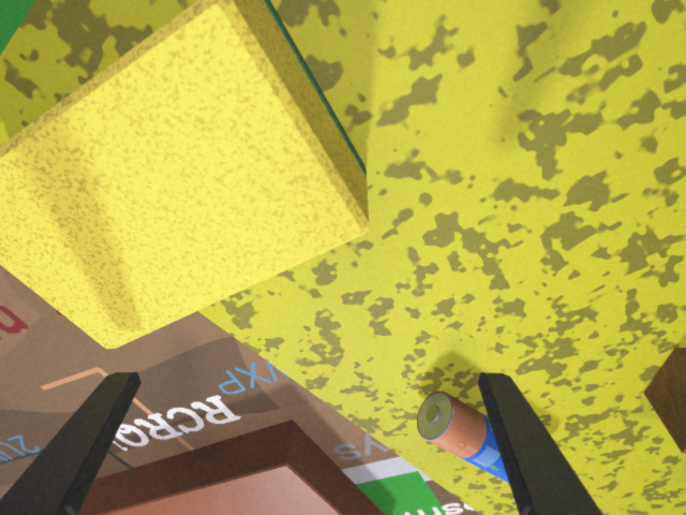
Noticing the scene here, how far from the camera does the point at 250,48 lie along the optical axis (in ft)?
0.268

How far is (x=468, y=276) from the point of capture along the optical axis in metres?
0.154

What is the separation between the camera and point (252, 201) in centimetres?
10.0

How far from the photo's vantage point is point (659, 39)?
0.360ft

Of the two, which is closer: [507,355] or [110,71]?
[110,71]

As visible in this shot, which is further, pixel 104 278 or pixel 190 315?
pixel 190 315

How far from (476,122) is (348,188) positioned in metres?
0.047

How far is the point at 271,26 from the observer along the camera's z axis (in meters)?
0.097

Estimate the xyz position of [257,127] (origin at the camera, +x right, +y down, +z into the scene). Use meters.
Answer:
(-0.017, -0.027, 0.090)

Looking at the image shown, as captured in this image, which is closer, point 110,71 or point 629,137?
point 110,71

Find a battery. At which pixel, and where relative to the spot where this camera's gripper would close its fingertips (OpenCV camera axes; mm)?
(460, 431), offset (57, 37, 54)

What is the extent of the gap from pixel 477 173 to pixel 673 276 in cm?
8.4

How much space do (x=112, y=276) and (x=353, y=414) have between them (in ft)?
0.424

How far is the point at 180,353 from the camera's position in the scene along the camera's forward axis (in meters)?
0.181

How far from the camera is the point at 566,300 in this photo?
160mm

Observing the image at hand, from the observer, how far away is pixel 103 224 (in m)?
0.104

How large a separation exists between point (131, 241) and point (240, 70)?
0.167 feet

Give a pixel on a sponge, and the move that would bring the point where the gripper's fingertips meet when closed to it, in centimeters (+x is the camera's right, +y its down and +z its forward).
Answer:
[179, 176], offset (-2.6, -5.1, -2.6)

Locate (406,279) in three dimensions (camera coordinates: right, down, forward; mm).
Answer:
(23, 8, 156)
